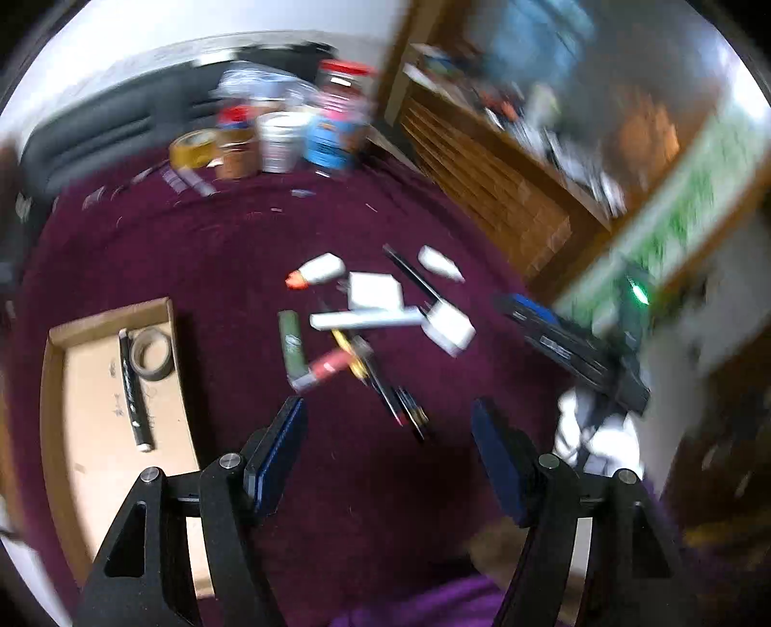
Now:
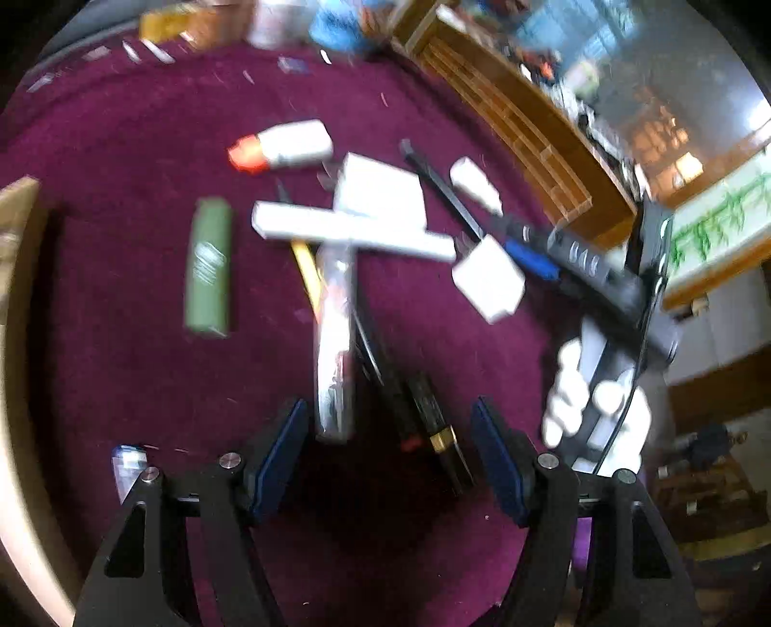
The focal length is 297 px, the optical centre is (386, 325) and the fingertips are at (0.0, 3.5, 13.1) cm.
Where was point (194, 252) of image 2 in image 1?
[285, 341]
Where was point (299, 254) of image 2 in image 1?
[336, 335]
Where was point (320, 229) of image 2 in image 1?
[345, 321]
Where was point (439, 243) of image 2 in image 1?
[411, 313]
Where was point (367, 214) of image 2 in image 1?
[368, 307]
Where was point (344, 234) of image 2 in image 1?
[357, 321]
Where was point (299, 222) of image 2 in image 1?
[334, 320]
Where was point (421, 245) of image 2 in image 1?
[400, 317]
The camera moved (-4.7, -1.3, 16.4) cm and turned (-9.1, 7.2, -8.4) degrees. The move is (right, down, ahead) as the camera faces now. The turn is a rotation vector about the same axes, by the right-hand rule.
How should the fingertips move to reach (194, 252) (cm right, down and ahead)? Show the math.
In image 1: (285, 341)
Lens distortion: too large to triangulate
Estimated depth: about 13.0 cm
Right of the camera: about -10.2 cm
Down from the camera: about -3.9 cm
From the fingertips = (right, down, depth) - fingertips = (-10.2, -3.9, 13.0) - (0.0, 3.5, 13.1) = (-10.2, -7.4, -0.1) cm
Would closing now pinch that exact spot? no
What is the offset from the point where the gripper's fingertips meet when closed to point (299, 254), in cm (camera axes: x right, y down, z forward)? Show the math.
In image 1: (336, 335)
Lens distortion: too large to triangulate
Estimated depth: about 15.7 cm
Right of the camera: about -4.9 cm
Down from the camera: about -4.0 cm
From the fingertips = (right, down, depth) - fingertips = (-4.9, -4.0, 15.7) - (0.0, 3.5, 13.1) = (-4.9, -7.5, 2.6) cm
Would closing now pinch that exact spot? no
